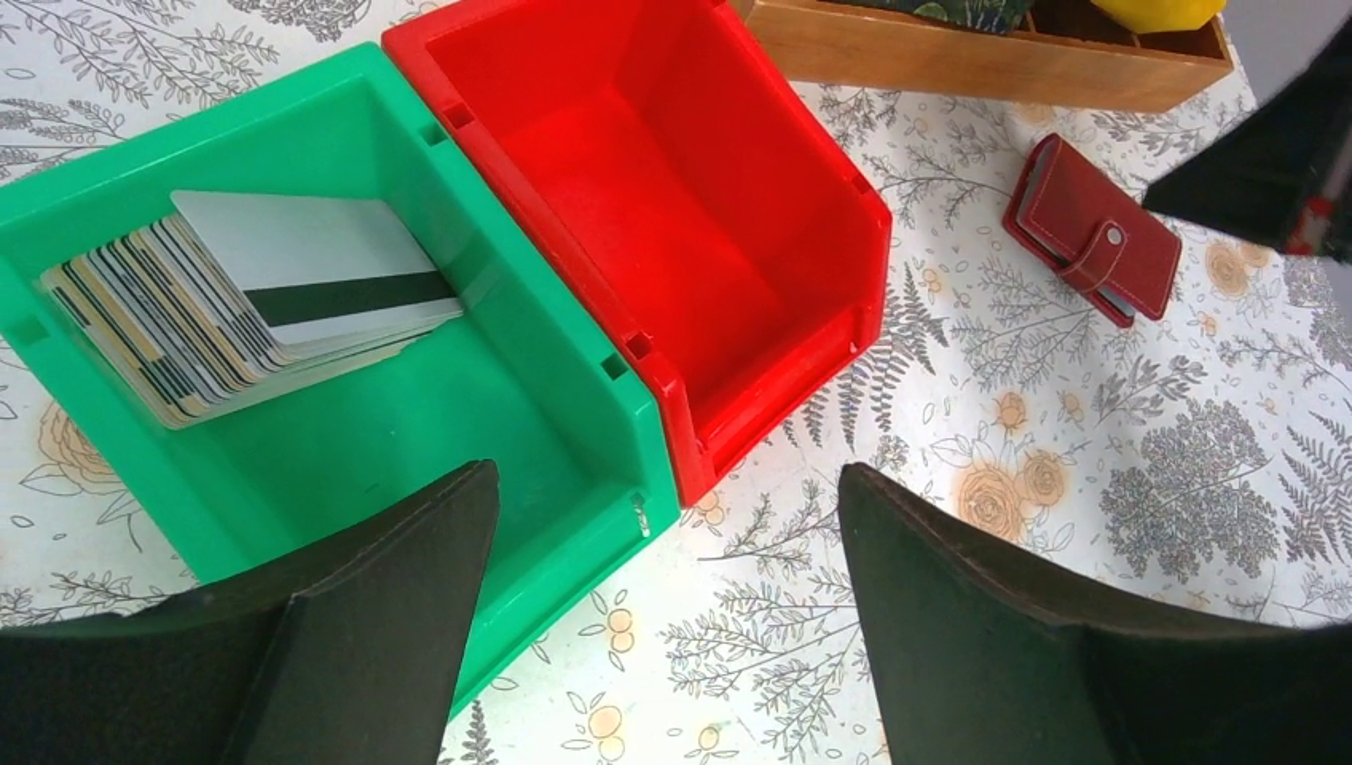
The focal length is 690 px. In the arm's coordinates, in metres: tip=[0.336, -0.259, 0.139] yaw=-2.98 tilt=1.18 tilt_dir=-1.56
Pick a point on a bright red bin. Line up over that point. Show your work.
Bright red bin: pixel (697, 207)
Going straight down, the gripper lands at: (578, 515)
Offset right in the picture: about 0.055 m
Offset up in the picture: about 0.147 m
Picture right, in the arm's axes = (cos(yaw), sin(yaw)) = (cos(-2.98), sin(-2.98)) = (-0.987, -0.161)
Picture up, in the arm's axes = (-sin(yaw), cos(yaw)) = (0.161, -0.987)
Move = offset right * picture right + offset up * picture up = 0.055 * (-0.987, -0.161) + 0.147 * (0.161, -0.987) = (-0.031, -0.154) m
Target = tip + move = (0.336, -0.259) + (-0.031, -0.154) = (0.305, -0.413) m
Length of the move = sqrt((-0.031)^2 + (-0.154)^2) = 0.157 m
Lined up to begin with (within 0.02 m)? 0.157 >= 0.02, so no
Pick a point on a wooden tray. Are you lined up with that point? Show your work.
Wooden tray: pixel (1072, 62)
Going straight down, the gripper lands at: (578, 515)
Offset right in the picture: about 0.273 m
Offset up in the picture: about 0.269 m
Picture right, in the arm's axes = (cos(yaw), sin(yaw)) = (cos(-2.98), sin(-2.98)) = (-0.987, -0.161)
Picture up, in the arm's axes = (-sin(yaw), cos(yaw)) = (0.161, -0.987)
Move = offset right * picture right + offset up * picture up = 0.273 * (-0.987, -0.161) + 0.269 * (0.161, -0.987) = (-0.226, -0.309) m
Target = tip + move = (0.336, -0.259) + (-0.226, -0.309) = (0.110, -0.568) m
Length of the move = sqrt((-0.226)^2 + (-0.309)^2) = 0.383 m
Lined up (within 0.02 m)? 0.383 >= 0.02, so no
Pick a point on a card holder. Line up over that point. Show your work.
Card holder: pixel (1076, 222)
Going straight down, the gripper lands at: (578, 515)
Offset right in the picture: about 0.280 m
Offset up in the picture: about 0.177 m
Picture right, in the arm's axes = (cos(yaw), sin(yaw)) = (cos(-2.98), sin(-2.98)) = (-0.987, -0.161)
Picture up, in the arm's axes = (-sin(yaw), cos(yaw)) = (0.161, -0.987)
Move = offset right * picture right + offset up * picture up = 0.280 * (-0.987, -0.161) + 0.177 * (0.161, -0.987) = (-0.248, -0.220) m
Target = tip + move = (0.336, -0.259) + (-0.248, -0.220) = (0.088, -0.479) m
Length of the move = sqrt((-0.248)^2 + (-0.220)^2) = 0.332 m
Lined up to begin with (within 0.02 m)? 0.332 >= 0.02, so no
